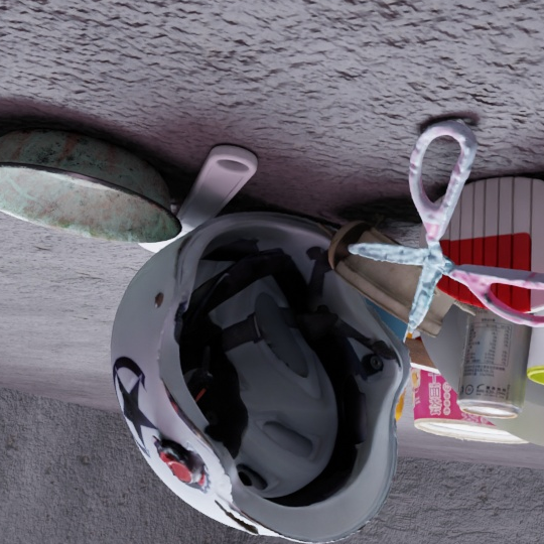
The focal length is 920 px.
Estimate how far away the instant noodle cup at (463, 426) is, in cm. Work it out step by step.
Edges: (412, 368), (509, 444)
True size: about 14.2 cm
Size in the image = sqrt((509 - 412)^2 + (444 - 368)^2) = 123 px
Distance = focal length * true size / size in the image = 920 * 14.2 / 123 = 106.2 cm
